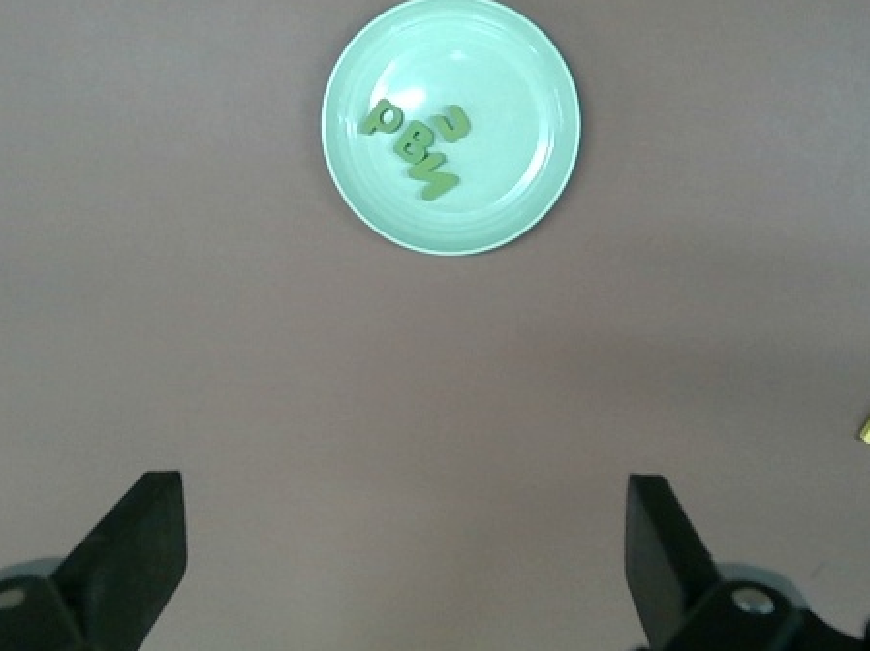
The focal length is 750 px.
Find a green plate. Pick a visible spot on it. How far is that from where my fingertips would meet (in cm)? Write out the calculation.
Where the fingertips would meet: at (404, 516), depth ≈ 16.4 cm
Green plate: at (452, 99), depth ≈ 59.4 cm
Ahead = object depth - fingertip depth = 59.4 - 16.4 = 43.0 cm
Right of the fingertips ≈ 1.1 cm
Down from the fingertips ≈ -16.7 cm
Distance = √(ahead² + right² + down²) = √(43.0² + 1.1² + (-16.7)²) = 46.1 cm
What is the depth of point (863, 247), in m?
0.603
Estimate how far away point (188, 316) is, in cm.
63.0
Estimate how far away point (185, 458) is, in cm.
64.5
